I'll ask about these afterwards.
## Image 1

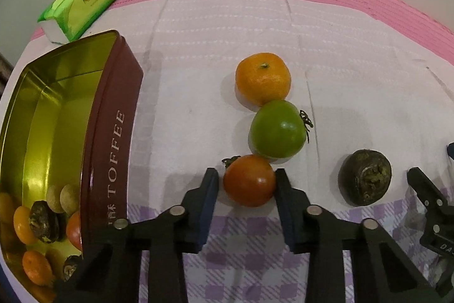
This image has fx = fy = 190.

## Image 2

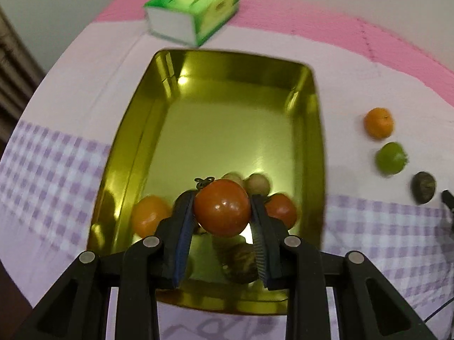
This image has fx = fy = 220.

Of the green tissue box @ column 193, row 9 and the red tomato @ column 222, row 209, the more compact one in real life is the red tomato.
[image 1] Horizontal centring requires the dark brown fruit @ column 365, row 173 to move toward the left.
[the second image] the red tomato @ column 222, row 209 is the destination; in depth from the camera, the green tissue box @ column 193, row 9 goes closer
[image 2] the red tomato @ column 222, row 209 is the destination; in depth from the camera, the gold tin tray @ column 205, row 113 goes closer
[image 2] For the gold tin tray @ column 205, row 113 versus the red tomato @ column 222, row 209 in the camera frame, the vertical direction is up.
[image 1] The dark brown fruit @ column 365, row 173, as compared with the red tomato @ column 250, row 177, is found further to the right in the image.
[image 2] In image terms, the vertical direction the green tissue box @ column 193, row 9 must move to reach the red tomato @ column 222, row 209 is down.
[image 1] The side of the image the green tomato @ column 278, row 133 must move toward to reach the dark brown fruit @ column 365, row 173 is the right.
